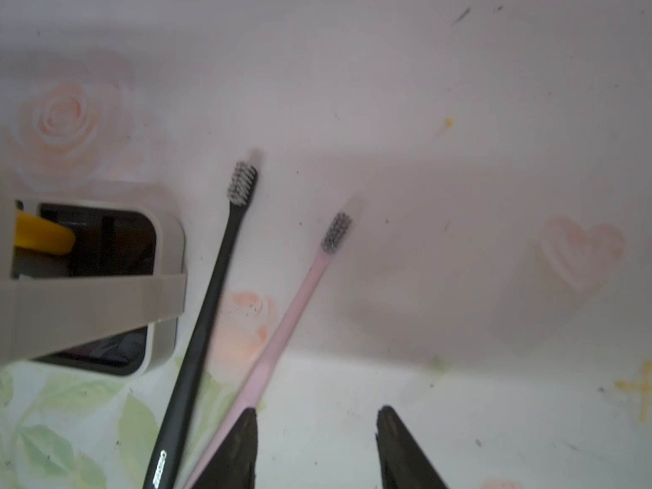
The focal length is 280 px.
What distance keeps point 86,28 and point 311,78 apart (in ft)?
0.45

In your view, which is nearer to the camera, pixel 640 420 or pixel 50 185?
pixel 640 420

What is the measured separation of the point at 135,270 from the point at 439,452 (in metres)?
0.18

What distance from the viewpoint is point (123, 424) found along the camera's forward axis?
5.90 inches

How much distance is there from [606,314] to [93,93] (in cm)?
29.4

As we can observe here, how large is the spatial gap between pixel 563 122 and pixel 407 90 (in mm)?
78

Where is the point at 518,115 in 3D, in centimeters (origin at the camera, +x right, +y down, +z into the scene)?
(9.7, -6.0, 14.9)

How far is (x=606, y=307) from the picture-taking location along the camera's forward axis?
0.462 ft

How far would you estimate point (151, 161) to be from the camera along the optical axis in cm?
15.8

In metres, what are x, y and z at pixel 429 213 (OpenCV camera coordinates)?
(0.053, -0.014, 0.148)

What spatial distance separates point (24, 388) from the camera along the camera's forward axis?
154 mm

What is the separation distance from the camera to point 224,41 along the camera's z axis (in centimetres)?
16.0

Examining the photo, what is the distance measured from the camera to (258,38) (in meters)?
0.16

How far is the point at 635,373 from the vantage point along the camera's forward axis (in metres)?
0.14

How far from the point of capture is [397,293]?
0.480ft

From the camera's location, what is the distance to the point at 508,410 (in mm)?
140

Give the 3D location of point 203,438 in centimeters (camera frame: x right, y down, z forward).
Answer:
(-6.7, 9.8, 14.7)

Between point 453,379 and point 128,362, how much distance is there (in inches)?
6.44

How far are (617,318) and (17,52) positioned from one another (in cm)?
35.4

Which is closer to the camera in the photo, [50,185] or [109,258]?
[109,258]
